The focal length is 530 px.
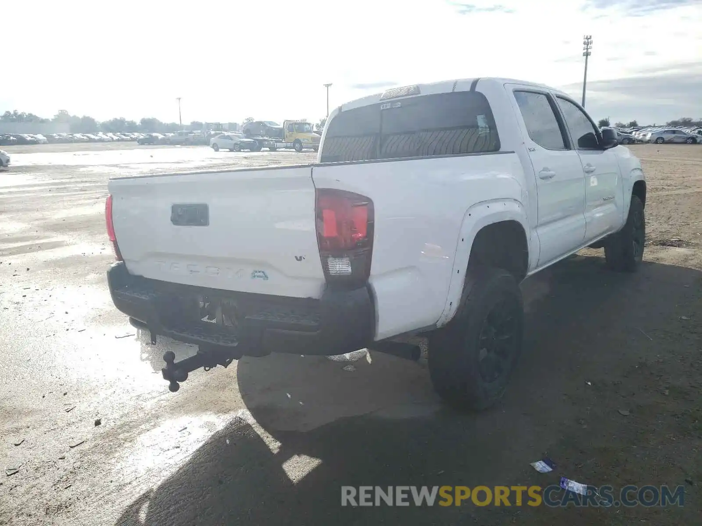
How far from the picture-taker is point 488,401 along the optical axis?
11.1ft

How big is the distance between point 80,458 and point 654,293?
18.0ft

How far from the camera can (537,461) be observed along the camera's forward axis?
2887 mm

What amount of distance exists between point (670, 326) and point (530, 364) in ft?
5.15

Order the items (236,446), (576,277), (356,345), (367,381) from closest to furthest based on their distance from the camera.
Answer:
(356,345)
(236,446)
(367,381)
(576,277)

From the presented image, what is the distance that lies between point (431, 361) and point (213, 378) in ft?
5.94

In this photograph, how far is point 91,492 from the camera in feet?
9.02

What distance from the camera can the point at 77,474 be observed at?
291 cm

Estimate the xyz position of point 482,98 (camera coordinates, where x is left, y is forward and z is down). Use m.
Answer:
(-0.99, 3.98, -1.24)

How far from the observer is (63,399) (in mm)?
3781

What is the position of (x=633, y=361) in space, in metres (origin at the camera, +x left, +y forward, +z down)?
(-2.18, 4.07, 0.76)

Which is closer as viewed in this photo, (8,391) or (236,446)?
(236,446)

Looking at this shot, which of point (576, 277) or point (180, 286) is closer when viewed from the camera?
point (180, 286)

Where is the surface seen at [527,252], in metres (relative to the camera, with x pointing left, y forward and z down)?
(-1.26, 3.76, -0.08)

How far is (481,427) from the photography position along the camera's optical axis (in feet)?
10.6

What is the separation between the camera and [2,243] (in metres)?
9.16

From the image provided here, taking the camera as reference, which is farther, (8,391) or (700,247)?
(700,247)

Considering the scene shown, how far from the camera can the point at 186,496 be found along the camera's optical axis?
8.80 ft

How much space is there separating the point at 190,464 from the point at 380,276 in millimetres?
1532

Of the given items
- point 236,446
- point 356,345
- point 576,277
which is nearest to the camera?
point 356,345

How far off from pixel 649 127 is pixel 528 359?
77312 mm

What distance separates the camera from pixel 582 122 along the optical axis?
516 centimetres

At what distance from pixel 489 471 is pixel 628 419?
1.08 meters
